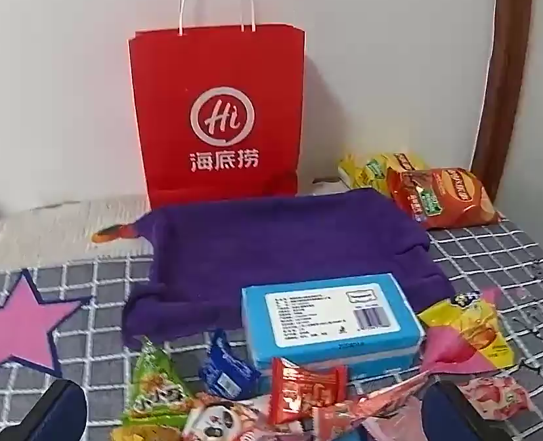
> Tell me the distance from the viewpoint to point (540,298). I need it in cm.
approx. 45.7 cm
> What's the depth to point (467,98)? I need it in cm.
approx. 74.8 cm
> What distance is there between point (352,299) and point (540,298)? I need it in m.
approx. 0.306 m
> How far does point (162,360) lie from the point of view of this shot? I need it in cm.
approx. 31.1 cm
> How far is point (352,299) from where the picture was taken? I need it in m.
approx. 0.370 m
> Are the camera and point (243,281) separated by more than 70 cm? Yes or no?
no
